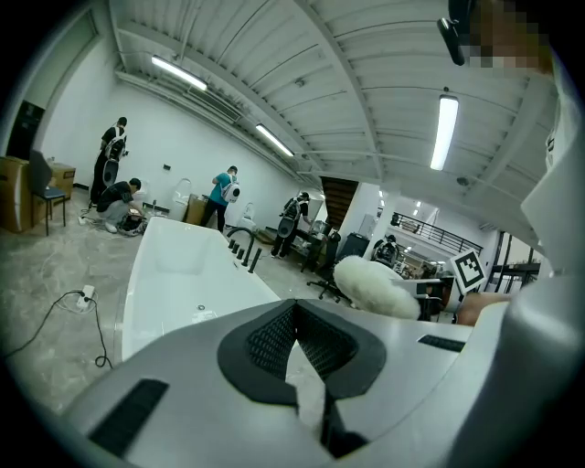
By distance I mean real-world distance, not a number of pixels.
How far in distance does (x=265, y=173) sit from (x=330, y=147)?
2.253 meters

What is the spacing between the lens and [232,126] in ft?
8.792

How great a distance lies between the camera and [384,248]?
6.946ft

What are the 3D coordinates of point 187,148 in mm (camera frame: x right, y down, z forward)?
(-2464, -1998, 2452)

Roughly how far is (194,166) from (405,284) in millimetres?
4007

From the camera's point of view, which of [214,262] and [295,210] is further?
[295,210]

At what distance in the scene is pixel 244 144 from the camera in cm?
338.5

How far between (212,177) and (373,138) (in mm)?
3626

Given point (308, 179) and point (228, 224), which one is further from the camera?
point (308, 179)

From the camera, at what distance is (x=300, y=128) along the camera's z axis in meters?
2.518

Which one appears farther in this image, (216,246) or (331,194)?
(331,194)

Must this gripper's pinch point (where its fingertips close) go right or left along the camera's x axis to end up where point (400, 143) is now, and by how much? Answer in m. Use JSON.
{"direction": "right", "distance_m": 1.739}

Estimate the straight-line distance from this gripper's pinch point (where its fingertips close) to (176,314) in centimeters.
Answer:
113.3

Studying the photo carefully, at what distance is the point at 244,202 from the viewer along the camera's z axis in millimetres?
4067

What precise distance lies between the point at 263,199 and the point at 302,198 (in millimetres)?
1930

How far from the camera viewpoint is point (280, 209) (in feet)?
16.956

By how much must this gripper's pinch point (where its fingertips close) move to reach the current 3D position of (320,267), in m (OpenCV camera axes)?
(0.477, 0.555, 2.360)

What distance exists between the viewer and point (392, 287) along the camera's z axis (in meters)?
0.199

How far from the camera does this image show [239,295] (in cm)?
88.8

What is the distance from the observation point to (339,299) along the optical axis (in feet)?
7.499

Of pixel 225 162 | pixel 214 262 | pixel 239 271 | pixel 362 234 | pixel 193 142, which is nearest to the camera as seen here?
pixel 239 271

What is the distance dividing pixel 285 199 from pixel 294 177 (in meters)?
0.888

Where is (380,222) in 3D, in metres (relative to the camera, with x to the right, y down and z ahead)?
(1.880, -0.252, 2.711)

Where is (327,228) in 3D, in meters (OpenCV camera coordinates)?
(1.129, -0.205, 4.536)

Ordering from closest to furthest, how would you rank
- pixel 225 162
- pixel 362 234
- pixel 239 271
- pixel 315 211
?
pixel 239 271
pixel 225 162
pixel 362 234
pixel 315 211

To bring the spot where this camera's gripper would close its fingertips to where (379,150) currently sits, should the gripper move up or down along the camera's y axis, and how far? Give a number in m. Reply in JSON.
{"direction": "up", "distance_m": 1.586}

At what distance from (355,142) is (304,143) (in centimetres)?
120.3
